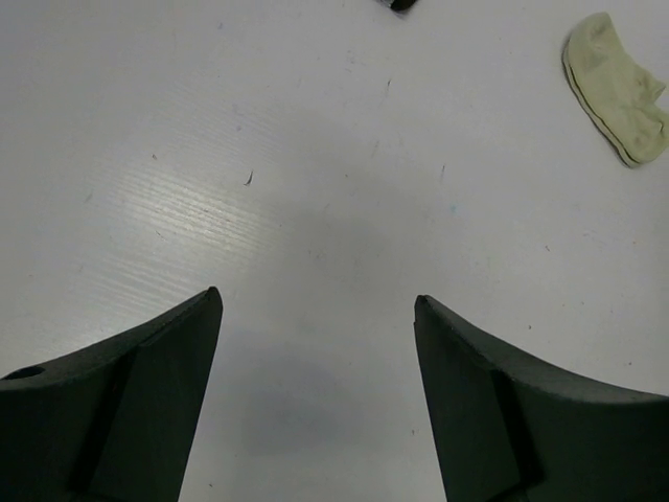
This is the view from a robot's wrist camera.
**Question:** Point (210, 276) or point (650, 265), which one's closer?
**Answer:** Point (210, 276).

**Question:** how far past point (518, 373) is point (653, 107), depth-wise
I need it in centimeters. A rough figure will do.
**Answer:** 33 centimetres.

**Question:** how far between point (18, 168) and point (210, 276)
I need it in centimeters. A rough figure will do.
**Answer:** 14 centimetres.

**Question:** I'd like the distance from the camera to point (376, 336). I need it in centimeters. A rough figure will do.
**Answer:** 33 centimetres.

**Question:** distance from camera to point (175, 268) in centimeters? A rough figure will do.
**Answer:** 29 centimetres.

